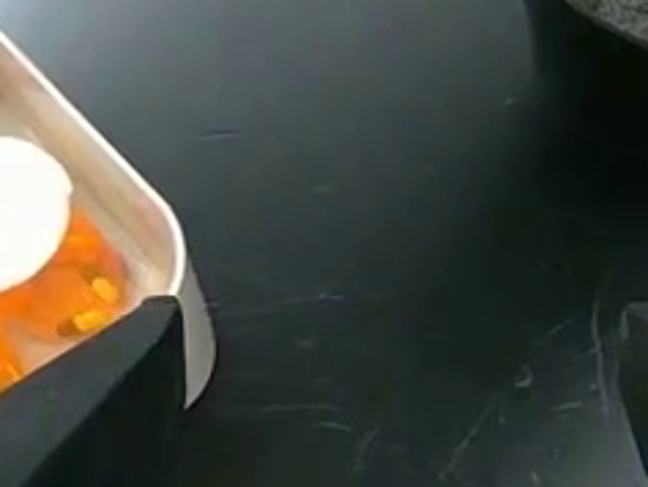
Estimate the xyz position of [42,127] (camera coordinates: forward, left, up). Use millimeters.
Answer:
(308, 98, 41)

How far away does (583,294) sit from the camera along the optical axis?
0.29 metres

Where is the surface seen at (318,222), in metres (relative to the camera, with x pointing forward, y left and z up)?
(0.311, 0.002, 0.008)

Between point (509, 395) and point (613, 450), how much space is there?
0.113 ft

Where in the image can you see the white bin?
(129,231)

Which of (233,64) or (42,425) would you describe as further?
(233,64)

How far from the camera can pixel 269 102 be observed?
332 mm

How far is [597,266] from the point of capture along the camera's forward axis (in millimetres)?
295

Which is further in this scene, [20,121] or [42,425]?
[20,121]

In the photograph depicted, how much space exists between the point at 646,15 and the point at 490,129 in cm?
9.1

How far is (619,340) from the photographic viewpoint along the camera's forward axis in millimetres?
285

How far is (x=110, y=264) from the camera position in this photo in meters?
0.29

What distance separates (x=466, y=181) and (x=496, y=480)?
0.10 metres

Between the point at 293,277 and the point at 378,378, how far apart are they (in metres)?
0.04

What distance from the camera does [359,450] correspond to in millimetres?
282

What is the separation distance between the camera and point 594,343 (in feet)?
0.94

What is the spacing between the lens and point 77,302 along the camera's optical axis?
0.924ft

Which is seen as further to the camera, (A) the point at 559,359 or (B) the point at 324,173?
(B) the point at 324,173
